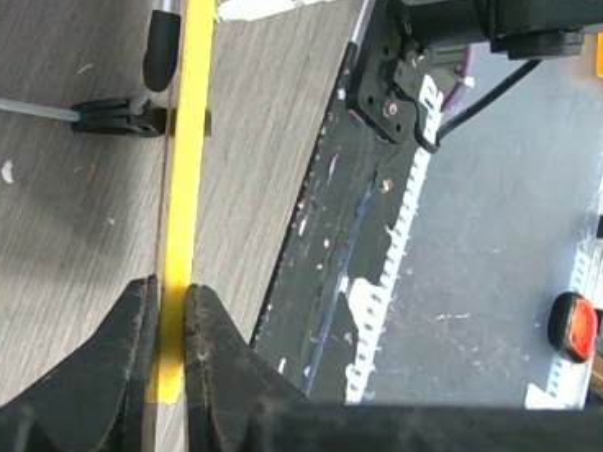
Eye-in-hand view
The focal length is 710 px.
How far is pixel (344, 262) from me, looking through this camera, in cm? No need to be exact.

51 centimeters.

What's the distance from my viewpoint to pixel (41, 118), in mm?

312 millimeters.

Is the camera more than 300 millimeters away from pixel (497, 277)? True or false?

True.

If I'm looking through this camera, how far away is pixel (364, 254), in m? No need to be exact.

0.52 meters.

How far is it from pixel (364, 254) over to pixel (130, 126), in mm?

240 millimeters.

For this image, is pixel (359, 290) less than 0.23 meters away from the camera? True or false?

False.

